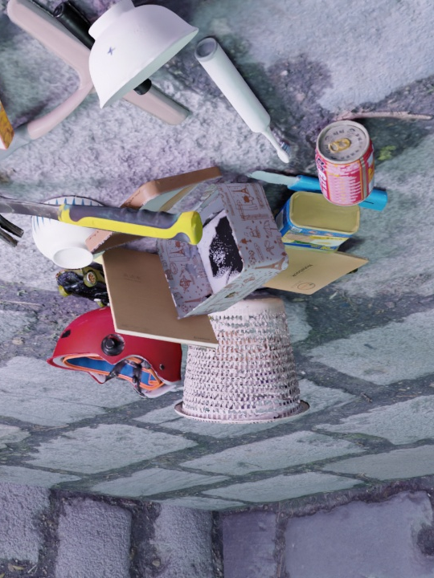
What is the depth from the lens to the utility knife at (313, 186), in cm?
97.7
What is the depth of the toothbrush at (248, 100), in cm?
82.5
